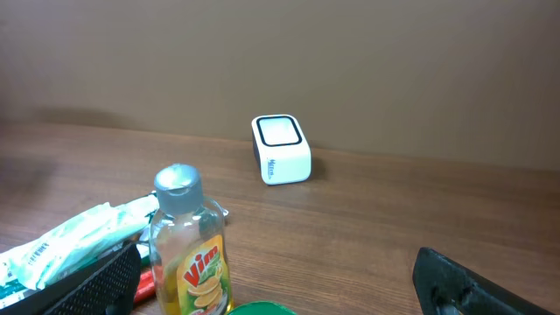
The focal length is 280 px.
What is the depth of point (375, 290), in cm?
30.1
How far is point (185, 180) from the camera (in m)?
0.192
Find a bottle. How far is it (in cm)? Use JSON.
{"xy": [187, 244], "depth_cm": 19.9}
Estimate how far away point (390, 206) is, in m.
0.441
